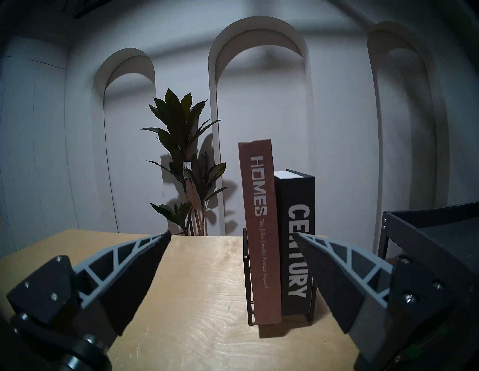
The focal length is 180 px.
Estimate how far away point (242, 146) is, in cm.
21.7
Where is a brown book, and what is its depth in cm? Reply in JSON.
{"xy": [255, 153], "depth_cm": 21.8}
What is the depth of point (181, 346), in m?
0.251
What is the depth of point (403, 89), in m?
1.308
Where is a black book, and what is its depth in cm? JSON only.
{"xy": [293, 186], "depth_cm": 23.3}
